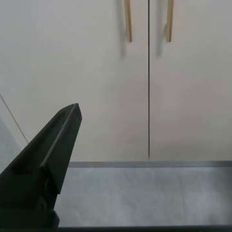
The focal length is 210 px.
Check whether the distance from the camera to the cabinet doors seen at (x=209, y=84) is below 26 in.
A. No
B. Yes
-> B. Yes
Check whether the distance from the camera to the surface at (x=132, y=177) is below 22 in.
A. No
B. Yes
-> A. No
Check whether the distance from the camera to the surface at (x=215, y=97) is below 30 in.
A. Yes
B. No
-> A. Yes
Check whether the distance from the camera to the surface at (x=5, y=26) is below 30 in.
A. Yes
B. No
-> A. Yes
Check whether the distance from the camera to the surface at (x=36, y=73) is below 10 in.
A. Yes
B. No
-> B. No
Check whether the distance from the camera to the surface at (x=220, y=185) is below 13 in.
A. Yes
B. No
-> B. No
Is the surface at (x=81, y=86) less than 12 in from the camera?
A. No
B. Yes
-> A. No
